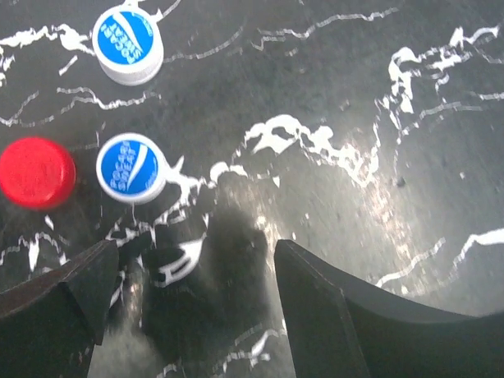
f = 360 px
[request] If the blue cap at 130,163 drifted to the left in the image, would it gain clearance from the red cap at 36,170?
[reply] no
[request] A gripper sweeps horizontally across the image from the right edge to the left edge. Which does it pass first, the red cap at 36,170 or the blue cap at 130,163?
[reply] the blue cap
